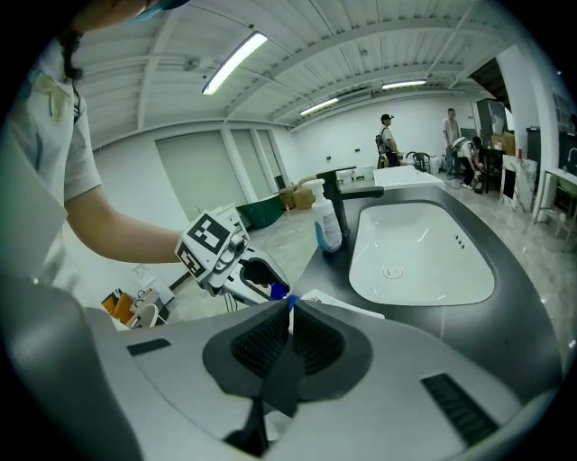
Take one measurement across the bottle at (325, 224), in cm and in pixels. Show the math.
True size ≈ 16.7 cm
Edges: (314, 179), (332, 251)
Size in pixels = √((332 − 314)² + (251 − 179)²) = 74 px
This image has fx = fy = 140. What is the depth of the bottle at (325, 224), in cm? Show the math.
Depth = focal length × true size / size in pixels = 140 × 16.7 / 74 = 31.6 cm
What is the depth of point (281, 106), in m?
3.132
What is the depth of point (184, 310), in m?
1.427
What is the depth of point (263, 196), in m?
3.930
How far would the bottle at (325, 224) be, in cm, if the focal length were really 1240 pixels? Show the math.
Depth = focal length × true size / size in pixels = 1240 × 16.7 / 74 = 279.8 cm
